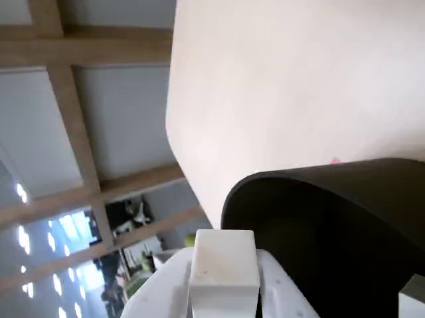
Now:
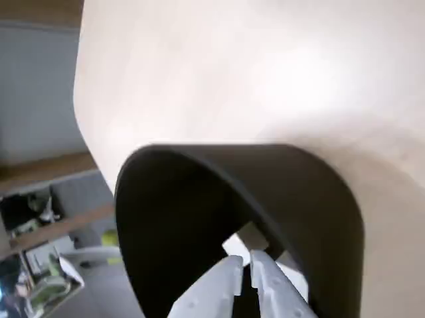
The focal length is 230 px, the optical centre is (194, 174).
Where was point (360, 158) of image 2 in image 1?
out of view
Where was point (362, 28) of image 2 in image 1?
out of view
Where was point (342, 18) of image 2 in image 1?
out of view
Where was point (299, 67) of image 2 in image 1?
out of view
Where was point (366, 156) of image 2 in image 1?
out of view
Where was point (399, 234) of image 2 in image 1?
out of view
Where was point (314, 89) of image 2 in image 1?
out of view
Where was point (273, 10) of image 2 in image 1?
out of view
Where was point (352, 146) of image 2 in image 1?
out of view
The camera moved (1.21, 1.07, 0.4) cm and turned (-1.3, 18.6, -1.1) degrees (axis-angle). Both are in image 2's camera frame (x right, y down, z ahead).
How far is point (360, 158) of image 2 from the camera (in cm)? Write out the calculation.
Same point in image 1: out of view, so can't triangulate
Estimated depth: about 13.5 cm
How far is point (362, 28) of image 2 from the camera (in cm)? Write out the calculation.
Same point in image 1: out of view, so can't triangulate
Estimated depth: about 12.2 cm
